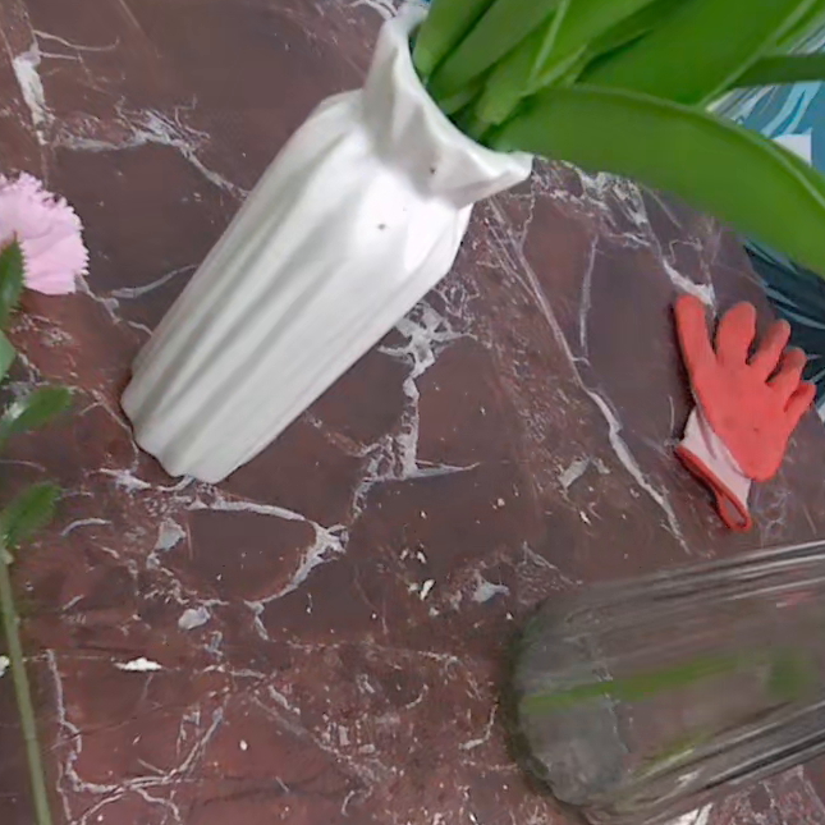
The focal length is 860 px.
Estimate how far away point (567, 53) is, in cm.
19.1
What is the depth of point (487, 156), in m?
0.220
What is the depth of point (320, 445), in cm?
39.8
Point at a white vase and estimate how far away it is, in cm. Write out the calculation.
Location: (337, 246)
Endpoints: (242, 205), (388, 329)
Apparent size = sqrt((388 - 242)**2 + (329 - 205)**2) = 192 px
Physical size ~ 5.7 cm
Depth = focal length * physical size / apparent size = 860 * 5.7 / 192 = 25.5 cm
